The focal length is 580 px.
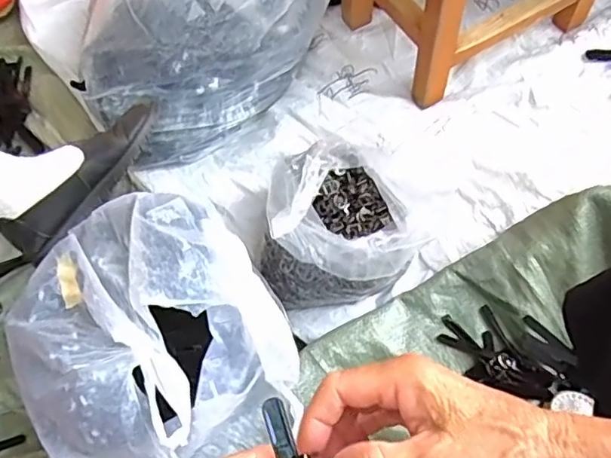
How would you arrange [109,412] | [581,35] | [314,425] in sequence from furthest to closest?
1. [581,35]
2. [109,412]
3. [314,425]

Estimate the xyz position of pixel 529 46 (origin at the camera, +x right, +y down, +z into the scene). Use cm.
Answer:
(34.5, -28.2, 88.9)

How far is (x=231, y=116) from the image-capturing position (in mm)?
807

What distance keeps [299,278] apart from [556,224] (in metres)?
0.299

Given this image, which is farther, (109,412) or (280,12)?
(280,12)

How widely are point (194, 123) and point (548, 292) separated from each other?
1.632ft

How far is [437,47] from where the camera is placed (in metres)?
0.762

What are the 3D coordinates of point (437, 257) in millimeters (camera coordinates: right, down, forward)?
(171, 37, 748)

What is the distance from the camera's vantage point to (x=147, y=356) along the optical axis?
1.786ft

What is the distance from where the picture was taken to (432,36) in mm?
749

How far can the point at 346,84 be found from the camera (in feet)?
2.839

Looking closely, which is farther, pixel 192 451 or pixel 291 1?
pixel 291 1

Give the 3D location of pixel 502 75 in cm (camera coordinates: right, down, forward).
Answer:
(29.9, -23.2, 87.3)

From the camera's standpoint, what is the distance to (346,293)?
2.213 feet

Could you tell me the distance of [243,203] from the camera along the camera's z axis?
79.1 centimetres

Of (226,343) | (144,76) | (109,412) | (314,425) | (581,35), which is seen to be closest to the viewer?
(314,425)

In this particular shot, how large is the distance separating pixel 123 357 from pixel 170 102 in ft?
1.181

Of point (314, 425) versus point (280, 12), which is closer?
point (314, 425)

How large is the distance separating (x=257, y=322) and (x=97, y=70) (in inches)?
16.91

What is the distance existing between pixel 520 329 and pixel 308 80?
0.460 meters

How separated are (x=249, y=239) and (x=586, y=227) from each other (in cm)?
40.9

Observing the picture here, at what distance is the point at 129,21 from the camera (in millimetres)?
734

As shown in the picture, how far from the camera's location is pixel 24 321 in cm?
61.5
